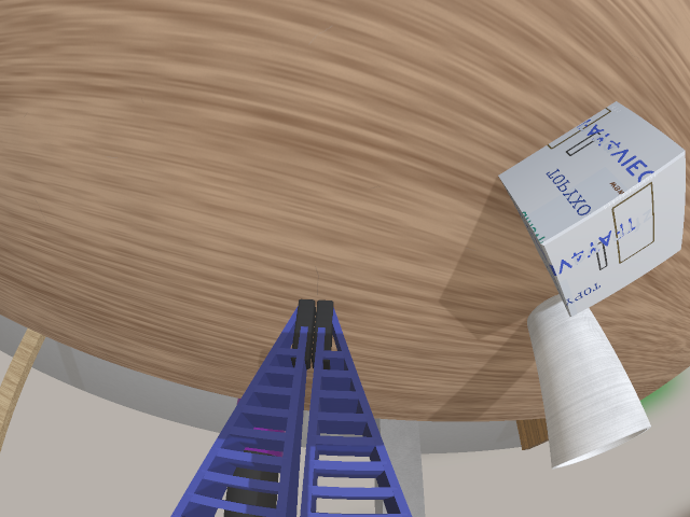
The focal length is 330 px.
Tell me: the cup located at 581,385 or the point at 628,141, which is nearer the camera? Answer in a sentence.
The point at 628,141 is closer.
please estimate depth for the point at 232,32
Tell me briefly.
Roughly 90 millimeters from the viewpoint.
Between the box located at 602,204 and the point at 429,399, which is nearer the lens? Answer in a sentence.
The box located at 602,204 is in front.
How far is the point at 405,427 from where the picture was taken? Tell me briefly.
1148 millimeters or so.
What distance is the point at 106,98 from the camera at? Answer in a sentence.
It's about 101 millimeters away.
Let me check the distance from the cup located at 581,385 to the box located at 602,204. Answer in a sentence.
They're about 113 millimeters apart.
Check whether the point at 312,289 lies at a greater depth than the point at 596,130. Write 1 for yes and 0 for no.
1
